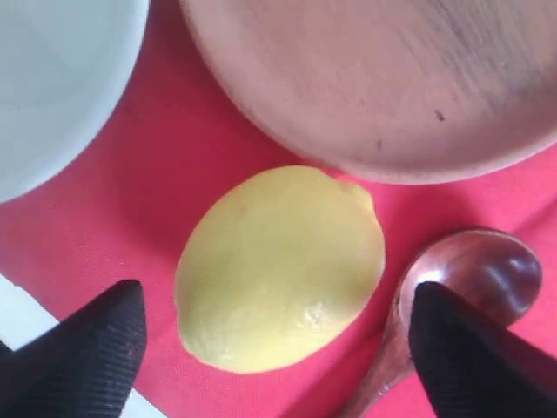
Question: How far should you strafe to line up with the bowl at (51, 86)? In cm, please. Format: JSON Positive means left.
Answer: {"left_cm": 7.8}

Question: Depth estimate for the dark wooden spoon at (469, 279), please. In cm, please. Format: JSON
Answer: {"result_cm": 14.7}

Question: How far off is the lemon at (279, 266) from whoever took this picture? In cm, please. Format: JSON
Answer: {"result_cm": 11.6}

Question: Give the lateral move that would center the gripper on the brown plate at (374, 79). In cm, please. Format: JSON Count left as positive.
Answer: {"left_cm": -3.1}

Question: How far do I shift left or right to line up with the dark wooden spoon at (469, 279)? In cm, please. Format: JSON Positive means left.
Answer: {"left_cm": -6.4}

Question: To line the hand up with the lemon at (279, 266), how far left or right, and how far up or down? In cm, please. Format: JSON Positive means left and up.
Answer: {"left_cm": 0.1, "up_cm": 1.4}

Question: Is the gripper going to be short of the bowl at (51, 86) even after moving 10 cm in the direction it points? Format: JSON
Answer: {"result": false}

